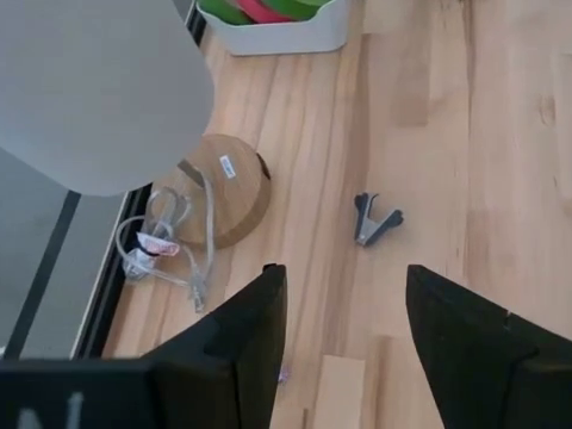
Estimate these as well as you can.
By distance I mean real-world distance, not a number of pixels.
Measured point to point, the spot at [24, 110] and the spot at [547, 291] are 43.5 cm apart.
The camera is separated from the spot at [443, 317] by 8.0 cm.
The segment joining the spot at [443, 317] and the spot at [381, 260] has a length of 33.1 cm.
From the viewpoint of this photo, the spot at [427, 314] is 8.8 cm away.
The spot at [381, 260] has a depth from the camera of 40.2 cm.
